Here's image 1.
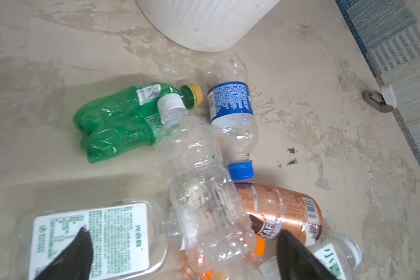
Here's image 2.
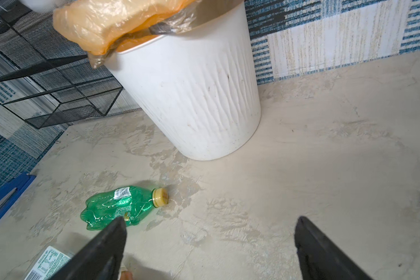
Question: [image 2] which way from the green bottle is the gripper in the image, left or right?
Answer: Right

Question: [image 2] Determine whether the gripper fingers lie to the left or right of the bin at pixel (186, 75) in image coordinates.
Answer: Right

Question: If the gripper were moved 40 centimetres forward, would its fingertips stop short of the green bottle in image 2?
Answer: No

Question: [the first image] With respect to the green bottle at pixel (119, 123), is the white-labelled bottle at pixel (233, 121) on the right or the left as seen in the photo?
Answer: Right

